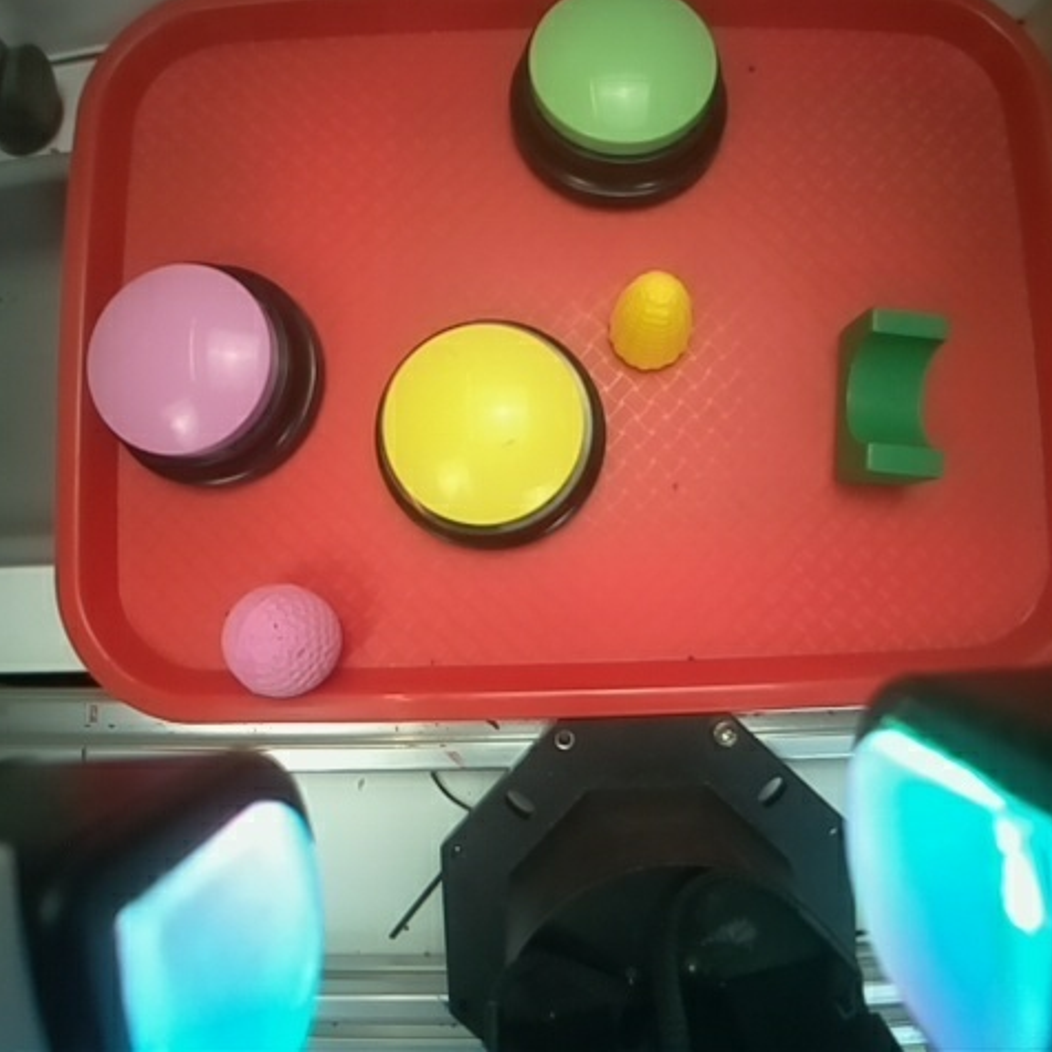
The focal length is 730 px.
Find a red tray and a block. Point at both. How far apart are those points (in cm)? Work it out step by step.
Red tray: pixel (584, 679), depth ~ 28.4 cm
Block: pixel (891, 394), depth ~ 28.5 cm
Offset across the image ~ 16.5 cm
Depth offset = 28.5 - 28.4 = 0.1 cm
Straight-line distance = sqrt(offset across the image**2 + depth offset**2) = sqrt(16.5**2 + 0.1**2) = 16.5 cm
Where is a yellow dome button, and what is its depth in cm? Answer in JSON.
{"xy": [489, 425], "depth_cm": 25.9}
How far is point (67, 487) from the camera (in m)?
0.281
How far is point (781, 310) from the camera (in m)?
0.299
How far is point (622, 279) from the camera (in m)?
0.299
